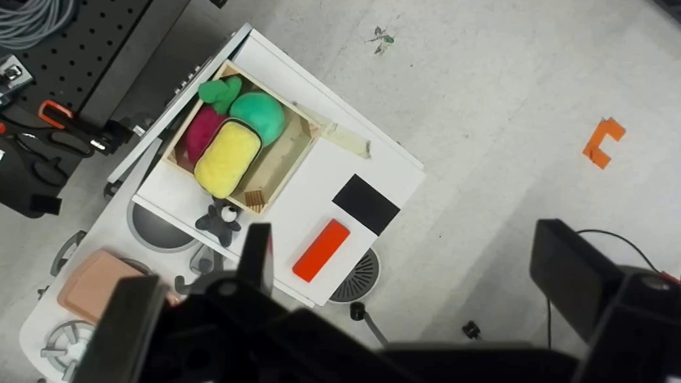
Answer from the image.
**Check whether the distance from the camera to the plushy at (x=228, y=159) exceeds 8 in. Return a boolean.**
true

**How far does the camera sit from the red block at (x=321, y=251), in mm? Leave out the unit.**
641

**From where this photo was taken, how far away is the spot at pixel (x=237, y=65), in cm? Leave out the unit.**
55.6

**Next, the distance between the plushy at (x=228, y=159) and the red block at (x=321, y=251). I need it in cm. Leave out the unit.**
21.1

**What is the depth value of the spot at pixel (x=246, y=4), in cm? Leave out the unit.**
127.2

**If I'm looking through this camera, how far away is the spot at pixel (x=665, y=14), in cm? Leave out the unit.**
151.8

